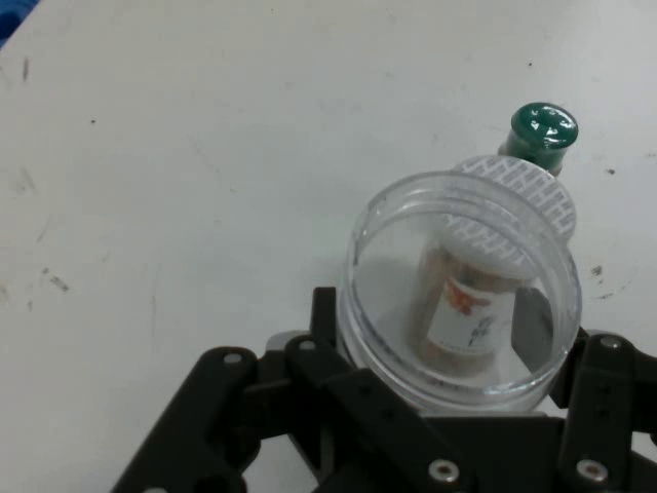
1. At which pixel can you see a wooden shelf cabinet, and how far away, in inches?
I don't see a wooden shelf cabinet.
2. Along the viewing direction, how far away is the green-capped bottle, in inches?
13.4 in
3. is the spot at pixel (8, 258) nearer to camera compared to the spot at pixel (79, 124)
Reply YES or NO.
YES
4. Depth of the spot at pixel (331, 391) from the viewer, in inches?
4.6 in
